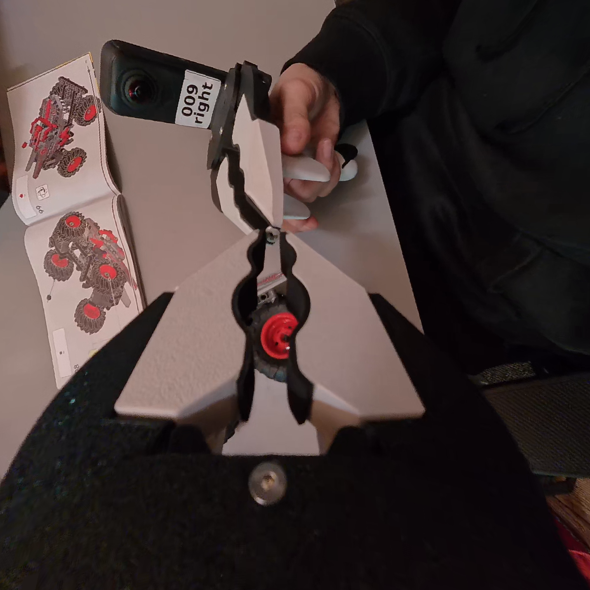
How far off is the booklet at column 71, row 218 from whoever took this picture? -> I'd say 33.4 centimetres.
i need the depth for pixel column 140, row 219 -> 33.6 centimetres.
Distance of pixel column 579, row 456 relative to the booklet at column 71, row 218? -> Close to 56.6 centimetres.
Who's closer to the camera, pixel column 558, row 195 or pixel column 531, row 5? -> It's pixel column 531, row 5.
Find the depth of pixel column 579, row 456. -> Maybe 32.3 centimetres.
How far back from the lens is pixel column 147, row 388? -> Pixel column 147, row 388 sits about 6.8 centimetres away.
